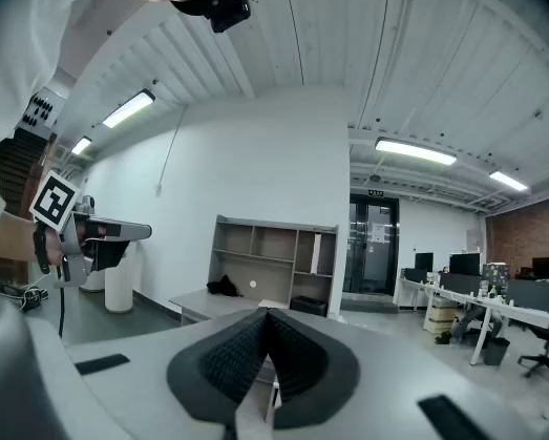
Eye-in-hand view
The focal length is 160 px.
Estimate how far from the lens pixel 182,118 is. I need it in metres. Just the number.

1.775

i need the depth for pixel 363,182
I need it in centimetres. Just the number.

329.8

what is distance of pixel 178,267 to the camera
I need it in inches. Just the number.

51.6

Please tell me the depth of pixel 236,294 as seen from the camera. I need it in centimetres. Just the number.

112.0

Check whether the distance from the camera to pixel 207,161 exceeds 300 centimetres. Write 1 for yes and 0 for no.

0

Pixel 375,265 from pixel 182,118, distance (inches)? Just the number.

186.4

